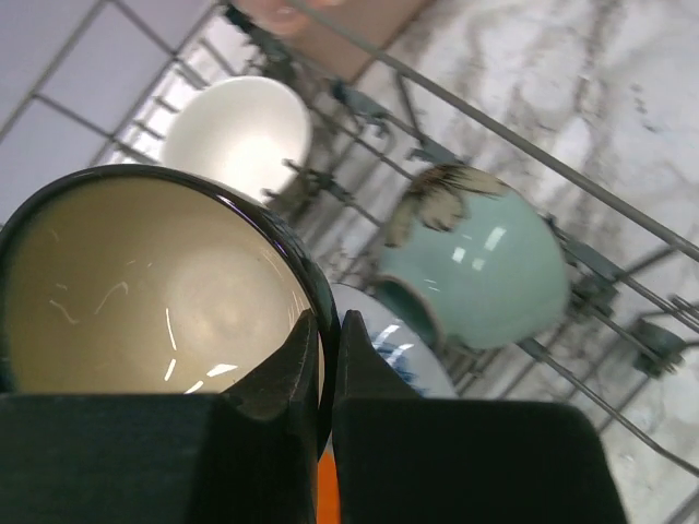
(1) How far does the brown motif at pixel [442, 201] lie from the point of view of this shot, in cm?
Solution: 22.1
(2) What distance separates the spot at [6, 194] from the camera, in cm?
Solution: 34.1
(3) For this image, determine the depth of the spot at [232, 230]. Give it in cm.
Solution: 14.8
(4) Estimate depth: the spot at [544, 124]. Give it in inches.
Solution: 13.6
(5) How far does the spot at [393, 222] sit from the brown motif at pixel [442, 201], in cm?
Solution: 3.4
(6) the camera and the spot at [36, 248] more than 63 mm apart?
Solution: yes
